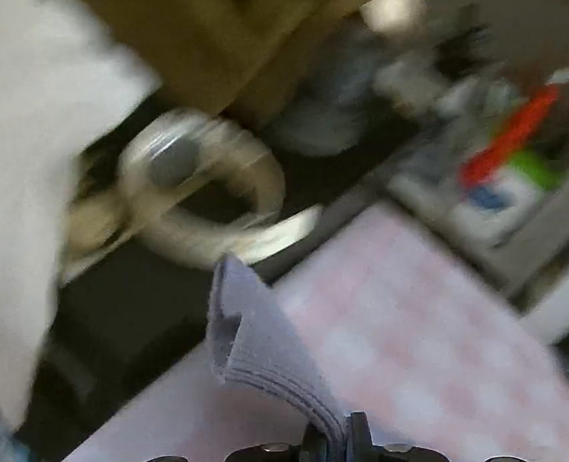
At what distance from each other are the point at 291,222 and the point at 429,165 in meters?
0.239

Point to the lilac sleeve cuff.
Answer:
[262,339]

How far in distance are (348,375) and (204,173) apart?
0.132 m

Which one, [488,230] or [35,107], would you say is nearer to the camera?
[35,107]

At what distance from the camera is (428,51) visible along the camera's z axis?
52.9cm

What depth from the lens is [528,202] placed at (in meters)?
0.425

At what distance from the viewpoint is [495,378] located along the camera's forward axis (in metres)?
0.328

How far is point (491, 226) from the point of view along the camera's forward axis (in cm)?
44.3

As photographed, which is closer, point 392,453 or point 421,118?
point 392,453

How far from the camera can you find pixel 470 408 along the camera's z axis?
291 millimetres

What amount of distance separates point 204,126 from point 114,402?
0.462ft

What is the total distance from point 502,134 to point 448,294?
14.1 cm

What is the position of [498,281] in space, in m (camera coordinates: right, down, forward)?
(0.204, 0.044, 0.441)

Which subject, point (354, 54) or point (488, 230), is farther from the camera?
point (488, 230)

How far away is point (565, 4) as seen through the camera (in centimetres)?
51.0

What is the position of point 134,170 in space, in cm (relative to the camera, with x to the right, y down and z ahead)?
(-7.1, -3.0, 22.8)

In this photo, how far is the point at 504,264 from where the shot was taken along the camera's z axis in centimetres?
44.3

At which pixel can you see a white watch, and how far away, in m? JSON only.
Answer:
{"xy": [202, 193], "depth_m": 0.239}

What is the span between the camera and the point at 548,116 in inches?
20.49
